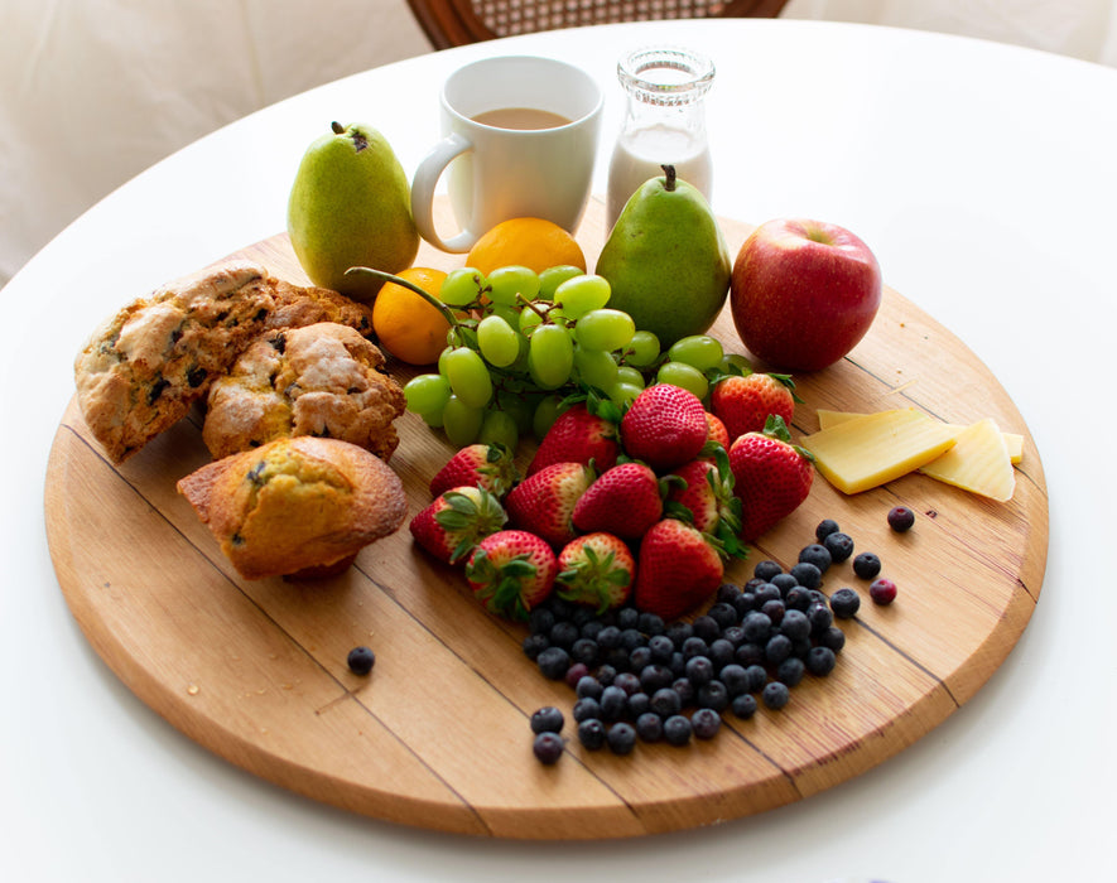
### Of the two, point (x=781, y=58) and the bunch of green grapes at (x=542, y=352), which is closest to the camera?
The bunch of green grapes at (x=542, y=352)

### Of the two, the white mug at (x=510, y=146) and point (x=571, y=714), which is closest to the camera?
Point (x=571, y=714)

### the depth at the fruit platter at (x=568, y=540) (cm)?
Around 74.2 cm

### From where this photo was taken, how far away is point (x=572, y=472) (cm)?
Around 74.6 cm

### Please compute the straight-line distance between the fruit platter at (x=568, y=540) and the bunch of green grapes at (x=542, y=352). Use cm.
Around 9.6 cm

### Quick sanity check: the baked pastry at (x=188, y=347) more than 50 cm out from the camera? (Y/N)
Y

